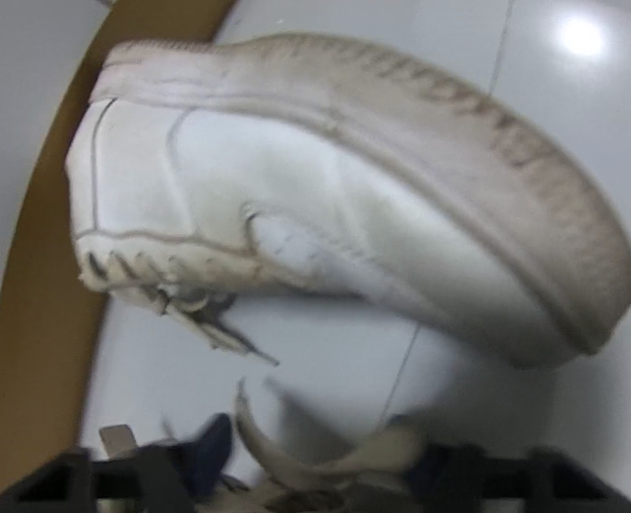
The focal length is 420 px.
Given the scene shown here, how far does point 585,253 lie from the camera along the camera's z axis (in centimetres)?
7.2

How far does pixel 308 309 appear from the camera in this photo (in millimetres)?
184

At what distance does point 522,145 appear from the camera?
7.5 cm

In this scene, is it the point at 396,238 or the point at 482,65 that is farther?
the point at 482,65

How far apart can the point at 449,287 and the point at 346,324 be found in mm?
89

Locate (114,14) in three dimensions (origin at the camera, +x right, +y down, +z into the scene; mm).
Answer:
(-127, -166, 213)

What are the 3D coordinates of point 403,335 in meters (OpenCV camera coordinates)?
(0.036, 0.031, 0.162)

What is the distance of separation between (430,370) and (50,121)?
0.249 metres

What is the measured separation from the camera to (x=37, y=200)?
212 mm

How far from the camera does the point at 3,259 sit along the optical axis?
0.199m

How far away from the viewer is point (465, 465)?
81 mm

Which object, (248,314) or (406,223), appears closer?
(406,223)

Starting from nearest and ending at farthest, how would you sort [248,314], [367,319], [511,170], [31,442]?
[511,170]
[367,319]
[248,314]
[31,442]

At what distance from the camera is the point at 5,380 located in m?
0.211

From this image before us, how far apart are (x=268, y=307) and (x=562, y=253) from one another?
0.472ft

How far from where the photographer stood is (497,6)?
0.174m

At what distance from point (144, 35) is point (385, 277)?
25.3 centimetres

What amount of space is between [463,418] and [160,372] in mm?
167

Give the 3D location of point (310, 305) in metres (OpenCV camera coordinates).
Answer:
(-0.002, 0.022, 0.184)

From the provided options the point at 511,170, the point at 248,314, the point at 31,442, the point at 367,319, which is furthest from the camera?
the point at 31,442

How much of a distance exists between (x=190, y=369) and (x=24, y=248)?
0.440ft

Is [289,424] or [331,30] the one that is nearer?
[289,424]

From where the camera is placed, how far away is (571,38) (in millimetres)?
153
